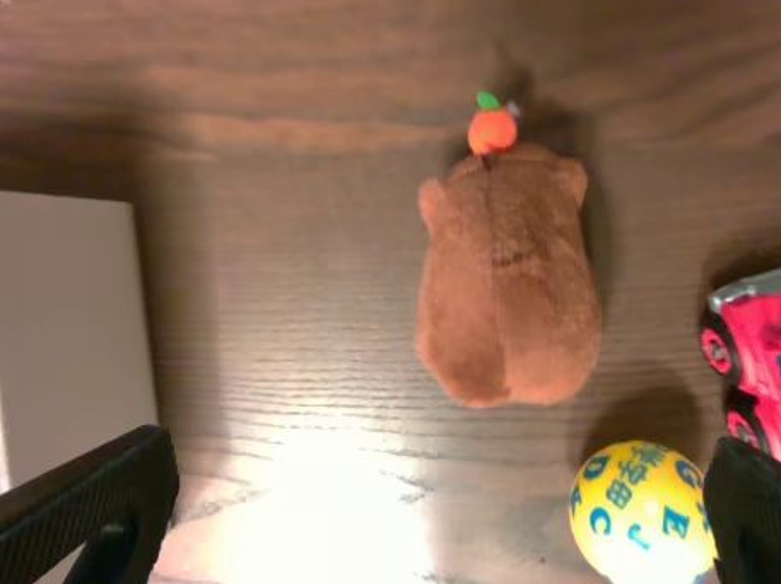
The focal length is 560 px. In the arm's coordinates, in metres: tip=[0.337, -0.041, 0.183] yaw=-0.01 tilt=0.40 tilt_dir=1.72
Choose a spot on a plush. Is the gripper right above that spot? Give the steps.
Plush: pixel (508, 337)
Going straight down, the gripper lands at: (456, 351)
Gap right in the picture ~ 0.020 m
Gap up in the picture ~ 0.006 m
Picture right, in the arm's axes = (cos(yaw), sin(yaw)) = (cos(-0.01), sin(-0.01)) = (1.000, -0.010)
Picture up, in the arm's axes = (-sin(yaw), cos(yaw)) = (0.010, 1.000)
Move = gap right * picture right + gap up * picture up = 0.020 * (1.000, -0.010) + 0.006 * (0.010, 1.000) = (0.020, 0.006) m
Goal = tip + move = (0.337, -0.041) + (0.020, 0.006) = (0.357, -0.035) m
Length of the move = sqrt(0.020**2 + 0.006**2) = 0.021 m
Lined up (within 0.02 m)? 0.021 >= 0.02, so no
